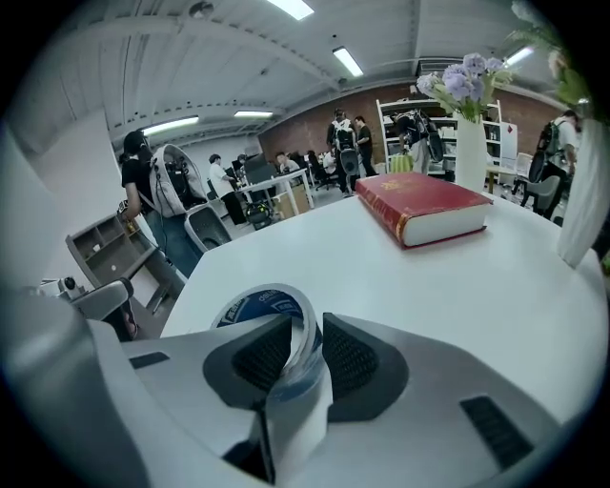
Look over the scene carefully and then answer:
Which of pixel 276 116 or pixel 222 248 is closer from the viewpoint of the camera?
pixel 222 248

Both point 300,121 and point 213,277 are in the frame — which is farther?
point 300,121

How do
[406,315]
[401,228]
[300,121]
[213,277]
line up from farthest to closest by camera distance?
[300,121], [213,277], [401,228], [406,315]

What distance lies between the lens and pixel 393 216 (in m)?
0.18

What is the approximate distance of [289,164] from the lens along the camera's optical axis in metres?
2.61

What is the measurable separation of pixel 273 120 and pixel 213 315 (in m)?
5.79

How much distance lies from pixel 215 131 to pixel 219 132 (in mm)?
137

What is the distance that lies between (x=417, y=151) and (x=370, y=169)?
4.592 ft

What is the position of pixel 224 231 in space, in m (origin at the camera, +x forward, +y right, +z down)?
(0.988, -0.607, -0.089)

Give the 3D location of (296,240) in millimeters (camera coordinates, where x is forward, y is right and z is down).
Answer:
(286, -18, -5)

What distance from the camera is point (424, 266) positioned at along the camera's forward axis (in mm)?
142

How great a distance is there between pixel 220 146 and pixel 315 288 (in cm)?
543.4

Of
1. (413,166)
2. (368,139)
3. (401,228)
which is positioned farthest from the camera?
(368,139)

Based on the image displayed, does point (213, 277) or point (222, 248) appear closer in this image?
point (213, 277)

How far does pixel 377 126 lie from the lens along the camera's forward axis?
2.92 metres

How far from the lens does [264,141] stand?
4.55 meters

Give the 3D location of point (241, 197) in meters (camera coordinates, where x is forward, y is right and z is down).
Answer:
(3.461, -1.668, -1.176)

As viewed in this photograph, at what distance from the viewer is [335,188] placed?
358.4cm

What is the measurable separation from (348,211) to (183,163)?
1.09 metres

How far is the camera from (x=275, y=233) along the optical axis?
1.134 feet

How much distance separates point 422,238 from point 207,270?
1.336ft

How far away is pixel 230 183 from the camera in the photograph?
8.811 feet

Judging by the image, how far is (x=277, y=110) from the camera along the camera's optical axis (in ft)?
11.07
